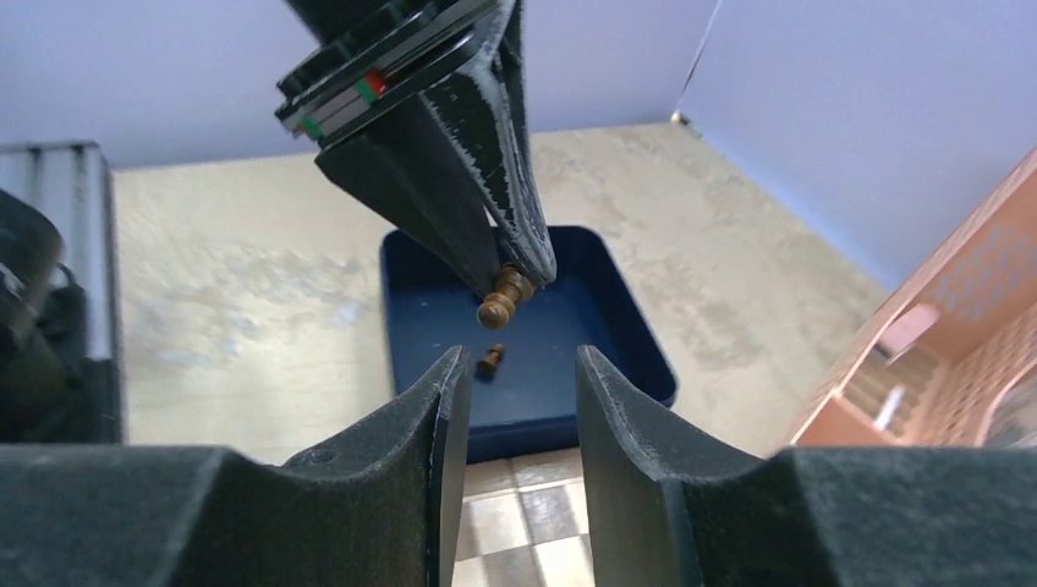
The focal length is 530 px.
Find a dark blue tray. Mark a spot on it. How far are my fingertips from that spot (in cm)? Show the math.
Where the fingertips would meet: at (522, 356), depth: about 15.0 cm
Dark blue tray: at (581, 312), depth: about 46.3 cm
Ahead = object depth - fingertip depth = 46.3 - 15.0 = 31.3 cm
Right of the fingertips: about 4.8 cm
Down from the fingertips: about -0.6 cm
Total distance = sqrt(ahead^2 + right^2 + down^2) = sqrt(31.3^2 + 4.8^2 + (-0.6)^2) = 31.7 cm
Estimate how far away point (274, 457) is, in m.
0.325
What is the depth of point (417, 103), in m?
0.175
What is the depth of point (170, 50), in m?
0.464
